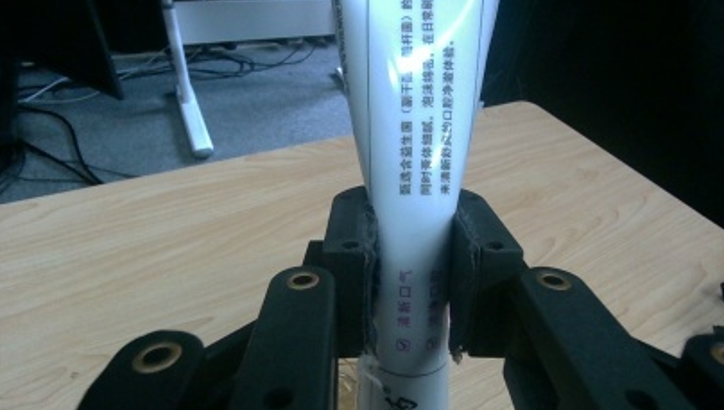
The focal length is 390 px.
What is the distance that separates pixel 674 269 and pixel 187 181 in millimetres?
532

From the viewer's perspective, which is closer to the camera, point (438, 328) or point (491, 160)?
point (438, 328)

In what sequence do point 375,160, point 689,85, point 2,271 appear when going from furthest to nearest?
point 689,85
point 2,271
point 375,160

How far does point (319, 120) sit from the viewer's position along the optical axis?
1687mm

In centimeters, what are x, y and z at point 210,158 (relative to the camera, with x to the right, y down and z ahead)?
(-55.0, -16.9, 142.3)

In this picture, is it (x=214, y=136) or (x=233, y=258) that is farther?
(x=214, y=136)

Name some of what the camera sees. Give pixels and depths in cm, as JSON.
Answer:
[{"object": "tube", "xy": [418, 128], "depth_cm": 8.5}]

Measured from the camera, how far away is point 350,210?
9.4 centimetres

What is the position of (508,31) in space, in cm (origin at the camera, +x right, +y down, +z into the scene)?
(56.4, -67.1, 148.8)

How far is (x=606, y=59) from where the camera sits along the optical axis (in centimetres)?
130.3

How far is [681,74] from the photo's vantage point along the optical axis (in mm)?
1138

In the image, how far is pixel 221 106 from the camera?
1.67 metres

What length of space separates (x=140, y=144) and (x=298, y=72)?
85.8 centimetres

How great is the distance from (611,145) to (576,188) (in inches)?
42.57

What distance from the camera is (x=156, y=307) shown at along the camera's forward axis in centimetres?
31.0

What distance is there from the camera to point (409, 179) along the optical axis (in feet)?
0.29

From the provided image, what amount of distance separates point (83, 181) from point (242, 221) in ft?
3.91

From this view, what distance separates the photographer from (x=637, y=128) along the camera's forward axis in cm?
128.0
